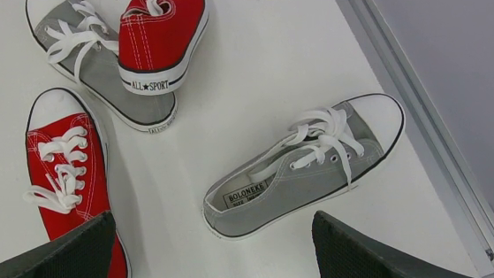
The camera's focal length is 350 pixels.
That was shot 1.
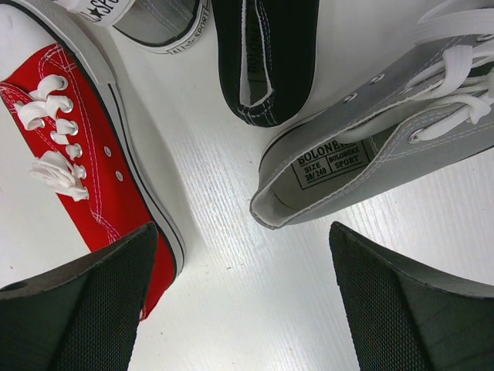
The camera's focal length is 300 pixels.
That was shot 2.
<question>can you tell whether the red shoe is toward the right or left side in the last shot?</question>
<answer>left</answer>
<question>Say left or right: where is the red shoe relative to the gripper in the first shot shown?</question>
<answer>left</answer>
